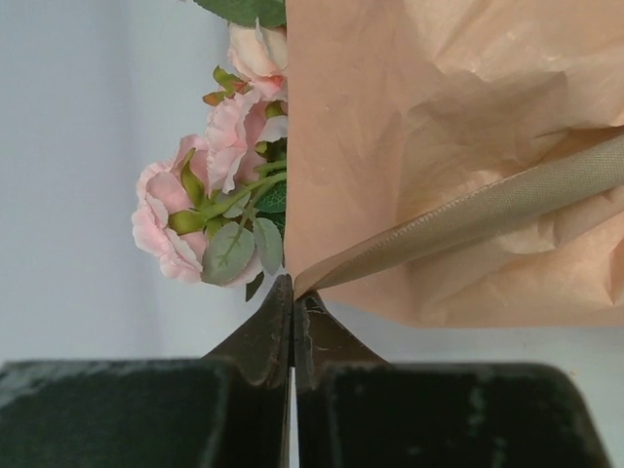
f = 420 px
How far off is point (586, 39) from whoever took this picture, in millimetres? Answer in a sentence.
From the lens, point (586, 39) is about 104 millimetres away.
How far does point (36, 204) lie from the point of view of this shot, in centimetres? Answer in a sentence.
From the viewpoint of this photo, point (36, 204) is 44.4 centimetres away.
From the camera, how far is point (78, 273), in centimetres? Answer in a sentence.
Point (78, 273) is at a depth of 45.5 centimetres.
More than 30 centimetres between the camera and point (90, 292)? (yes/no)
yes
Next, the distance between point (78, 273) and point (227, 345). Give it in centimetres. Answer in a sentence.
Point (78, 273) and point (227, 345) sit about 44.1 centimetres from each other.
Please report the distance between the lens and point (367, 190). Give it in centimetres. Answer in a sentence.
Relative to the camera, point (367, 190) sits at a depth of 13.9 centimetres.
